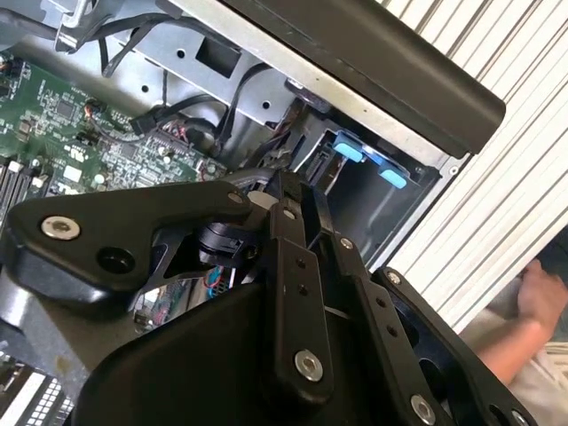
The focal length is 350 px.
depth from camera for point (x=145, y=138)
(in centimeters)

31.2

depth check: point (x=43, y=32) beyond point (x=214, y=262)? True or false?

true

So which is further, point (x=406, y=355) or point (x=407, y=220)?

point (x=407, y=220)

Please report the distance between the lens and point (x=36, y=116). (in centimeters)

29.7

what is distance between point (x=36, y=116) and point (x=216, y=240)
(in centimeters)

28.6

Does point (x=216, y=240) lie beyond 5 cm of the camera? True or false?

true

